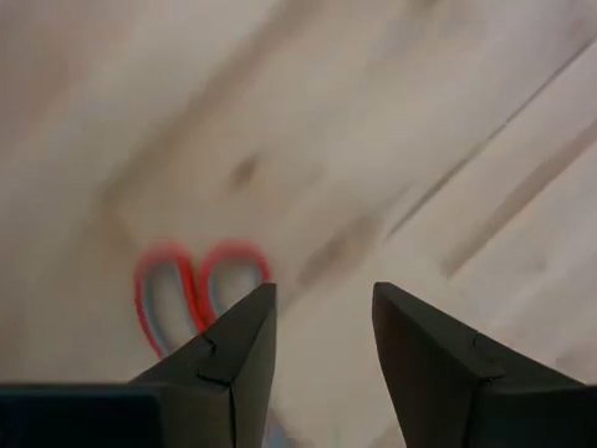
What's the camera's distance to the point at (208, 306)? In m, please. About 0.22 m
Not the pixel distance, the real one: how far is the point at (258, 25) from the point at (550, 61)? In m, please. About 0.17 m
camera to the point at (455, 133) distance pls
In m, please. About 0.23 m
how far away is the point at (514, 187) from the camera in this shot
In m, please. About 0.24 m
